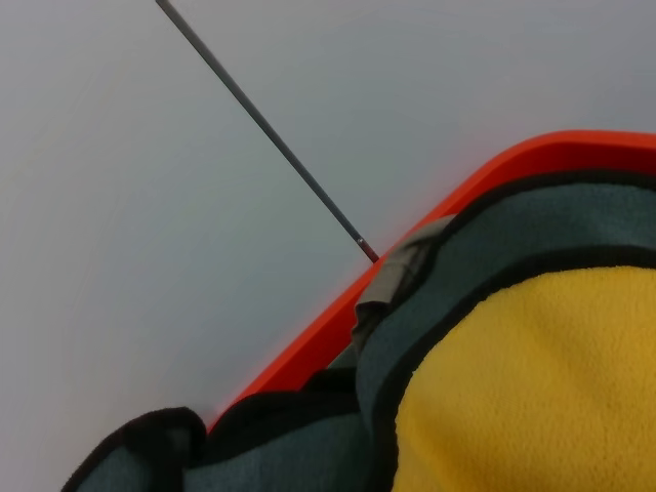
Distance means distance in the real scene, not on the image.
Pixel x=123, y=332 and pixel x=109, y=67: distance? Roughly is fine.
=> 125 mm
what depth is pixel x=213, y=414 at
Roughly is fine.
=> 340 mm
If I drew a straight line from pixel x=256, y=376 to pixel x=264, y=336, how long would it be? Roughly is fine.
=> 22 mm
Is pixel x=123, y=332 nearer to the point the photo was taken from than pixel x=431, y=354?
=> no
